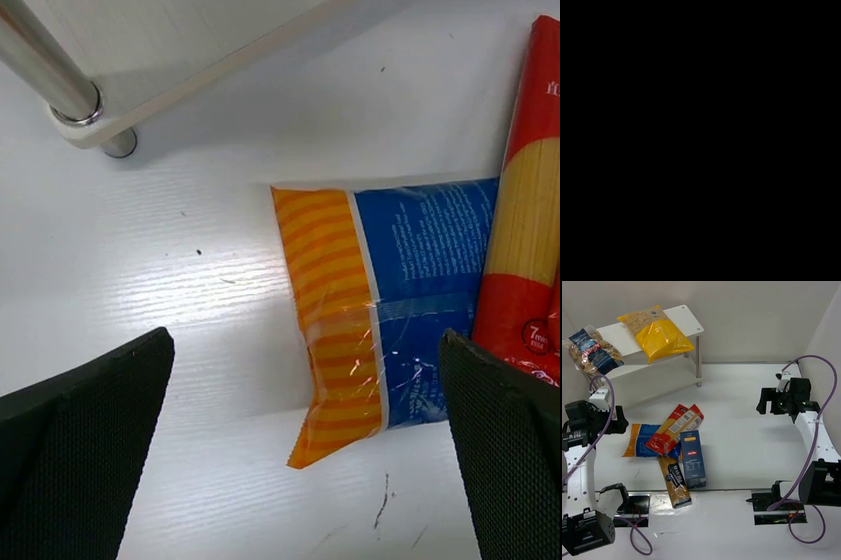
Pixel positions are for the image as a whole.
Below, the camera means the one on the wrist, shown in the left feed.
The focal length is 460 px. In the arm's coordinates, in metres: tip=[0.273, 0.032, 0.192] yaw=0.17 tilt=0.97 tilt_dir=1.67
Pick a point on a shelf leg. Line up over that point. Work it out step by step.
Shelf leg: pixel (47, 73)
Going straight down, the gripper lands at: (288, 327)
Gap right in the image ≈ -0.113 m
Gap up in the image ≈ 0.115 m
Image right, in the arm's axes = (cos(yaw), sin(yaw)) = (cos(0.17), sin(0.17)) = (0.986, 0.169)
Image up, in the arm's axes = (-sin(yaw), cos(yaw)) = (-0.169, 0.986)
Move = gap right × image right + gap up × image up = -0.113 × (0.986, 0.169) + 0.115 × (-0.169, 0.986) = (-0.131, 0.094) m
New position = tip + move = (0.273, 0.032) + (-0.131, 0.094) = (0.142, 0.126) m
Length of the move = √((-0.131)² + 0.094²) = 0.161 m
Already lined up (within 0.02 m)? 0.161 ≥ 0.02, so no
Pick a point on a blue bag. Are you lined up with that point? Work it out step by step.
Blue bag: pixel (397, 316)
Going straight down, the gripper lands at: (288, 327)
Gap right in the image ≈ 0.062 m
Gap up in the image ≈ 0.008 m
Image right, in the arm's axes = (cos(yaw), sin(yaw)) = (cos(0.17), sin(0.17)) = (0.986, 0.169)
Image up, in the arm's axes = (-sin(yaw), cos(yaw)) = (-0.169, 0.986)
Move = gap right × image right + gap up × image up = 0.062 × (0.986, 0.169) + 0.008 × (-0.169, 0.986) = (0.060, 0.018) m
New position = tip + move = (0.273, 0.032) + (0.060, 0.018) = (0.333, 0.050) m
Length of the move = √(0.060² + 0.018²) = 0.063 m
Lined up (within 0.02 m)? 0.063 ≥ 0.02, so no
